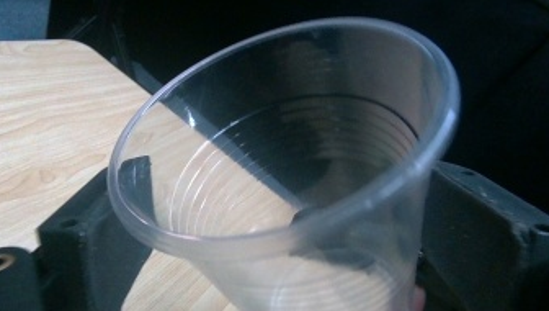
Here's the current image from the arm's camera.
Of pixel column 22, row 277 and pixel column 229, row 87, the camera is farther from pixel column 229, row 87.
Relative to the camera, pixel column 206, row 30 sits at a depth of 113.7 centimetres.
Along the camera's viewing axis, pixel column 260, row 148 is 13.1 centimetres out.
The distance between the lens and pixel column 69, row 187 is 27.0 centimetres.
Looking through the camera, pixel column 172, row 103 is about 10.3 centimetres away.
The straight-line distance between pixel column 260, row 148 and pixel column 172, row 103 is 3.9 centimetres.
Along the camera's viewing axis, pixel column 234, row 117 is 12.1 centimetres out.
